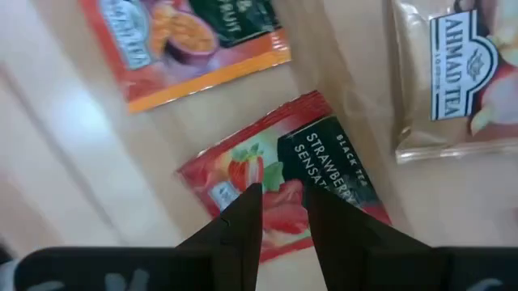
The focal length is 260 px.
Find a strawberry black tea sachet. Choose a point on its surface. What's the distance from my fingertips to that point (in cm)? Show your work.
Where the fingertips would meet: at (284, 192), depth ≈ 10.9 cm
Strawberry black tea sachet: at (292, 150), depth ≈ 10.5 cm
Forward = object depth - fingertip depth = 10.5 - 10.9 = -0.4 cm
Right of the fingertips ≈ 0.3 cm
Down from the fingertips ≈ -1.7 cm
Total distance = √(forward² + right² + down²) = √((-0.4)² + 0.3² + (-1.7)²) = 1.8 cm
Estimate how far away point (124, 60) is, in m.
0.111
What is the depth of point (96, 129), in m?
0.130
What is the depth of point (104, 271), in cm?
3.6
